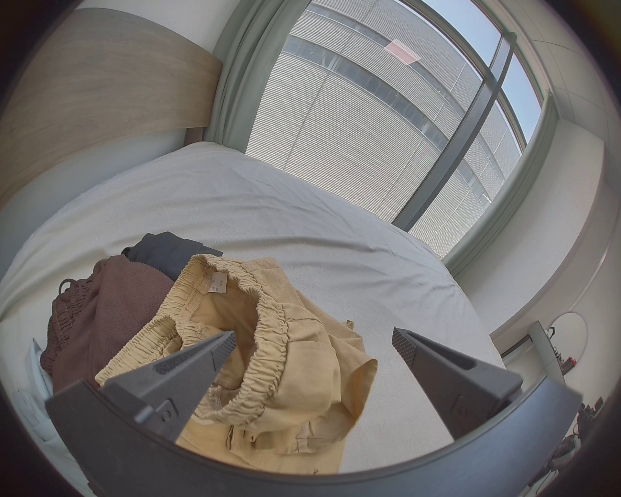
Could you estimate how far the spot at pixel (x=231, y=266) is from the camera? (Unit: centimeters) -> 17.4 cm
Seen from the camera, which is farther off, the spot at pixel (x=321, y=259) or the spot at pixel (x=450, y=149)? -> The spot at pixel (x=450, y=149)
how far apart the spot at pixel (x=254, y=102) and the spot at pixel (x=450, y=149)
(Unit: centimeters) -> 143.1 cm
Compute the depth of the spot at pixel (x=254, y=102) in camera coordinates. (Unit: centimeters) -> 71.1 cm
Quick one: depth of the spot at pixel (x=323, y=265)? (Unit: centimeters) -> 43.3 cm
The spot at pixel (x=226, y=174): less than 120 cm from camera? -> Yes
